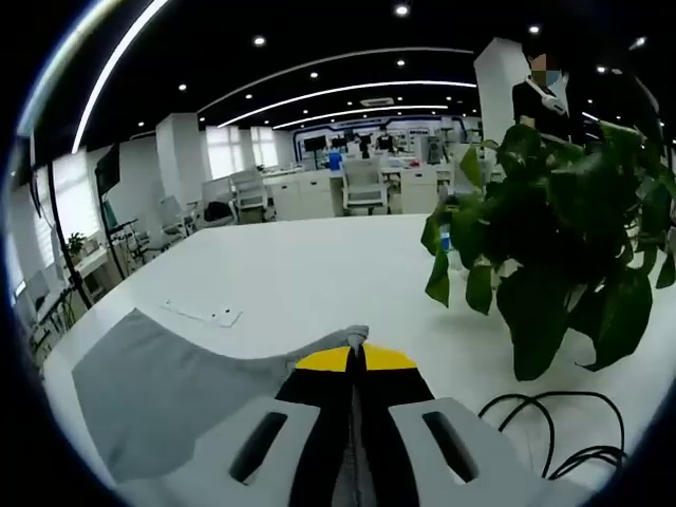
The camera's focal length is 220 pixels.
Q: What's the camera's distance to the spot at (376, 208)? Measure in feet. No need to be exact. Format: JSON
A: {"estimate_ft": 9}
Q: distance camera the spot at (449, 175)
Measure in feet. No need to be exact. Format: JSON
A: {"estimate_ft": 7}
Q: Please determine how far apart the spot at (216, 225) and the spot at (166, 259) are. Measure in feet. No need to be exact. Format: JSON
A: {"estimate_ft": 6}
Q: is the camera less than 3.5 ft away from the table at (296, 275)
Format: JSON
A: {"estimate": true}
